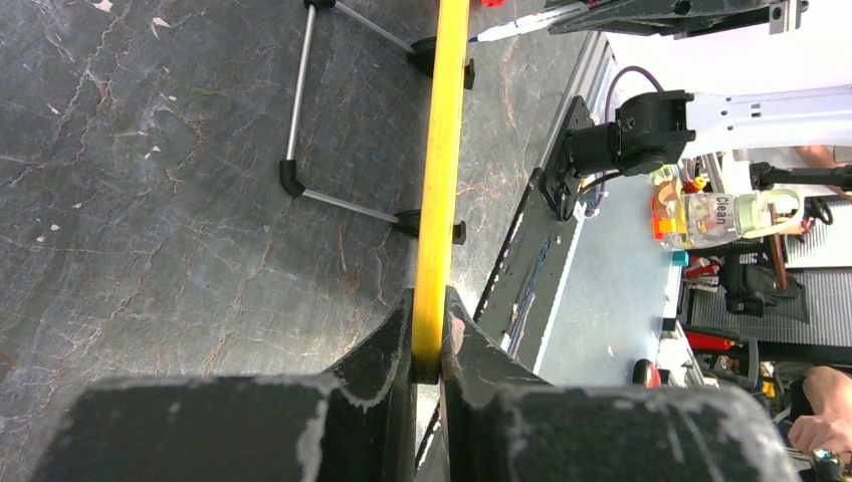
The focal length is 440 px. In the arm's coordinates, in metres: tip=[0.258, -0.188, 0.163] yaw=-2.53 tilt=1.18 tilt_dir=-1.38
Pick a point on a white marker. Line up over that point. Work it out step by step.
White marker: pixel (534, 22)
Spot straight below the gripper: (243, 299)
Offset right in the image ≈ 0.131 m
Offset up in the image ≈ 0.180 m
Image right, in the arm's axes = (cos(yaw), sin(yaw)) = (cos(-2.53), sin(-2.53)) = (-0.819, -0.574)
Image up, in the arm's axes = (-sin(yaw), cos(yaw)) = (0.574, -0.819)
Move = offset right × image right + offset up × image up = 0.131 × (-0.819, -0.574) + 0.180 × (0.574, -0.819) = (-0.004, -0.223) m
Target = tip + move = (0.258, -0.188) + (-0.004, -0.223) = (0.254, -0.411) m
Length of the move = √((-0.004)² + (-0.223)²) = 0.223 m
Lined up before the move (within 0.02 m)? 0.223 ≥ 0.02, so no
